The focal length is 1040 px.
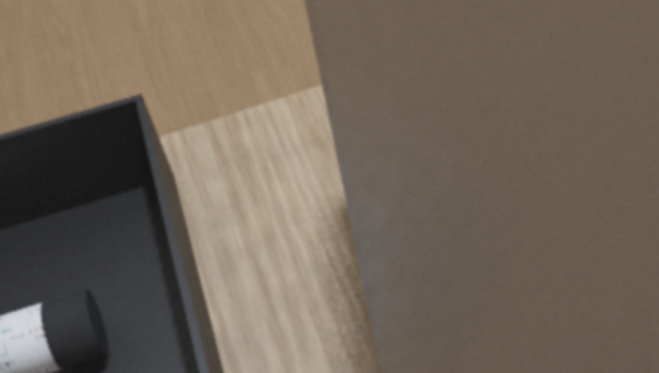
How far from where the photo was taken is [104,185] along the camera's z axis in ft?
3.470

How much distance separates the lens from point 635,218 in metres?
0.535

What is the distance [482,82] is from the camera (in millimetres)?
442

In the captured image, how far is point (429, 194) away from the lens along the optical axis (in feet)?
1.624

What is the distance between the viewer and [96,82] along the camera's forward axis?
2.254m
